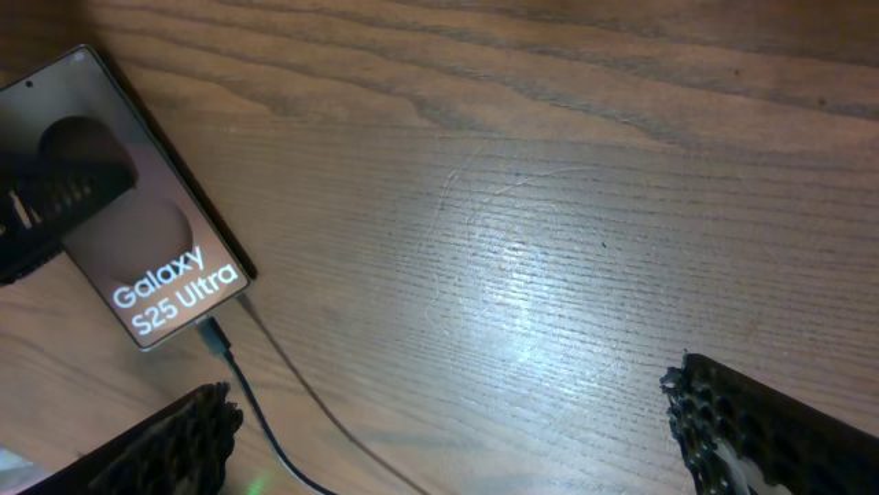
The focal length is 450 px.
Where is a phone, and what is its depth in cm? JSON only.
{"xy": [154, 256], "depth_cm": 27.1}
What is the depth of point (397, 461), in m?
0.291
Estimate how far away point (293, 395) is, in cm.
30.5
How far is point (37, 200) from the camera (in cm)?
22.2
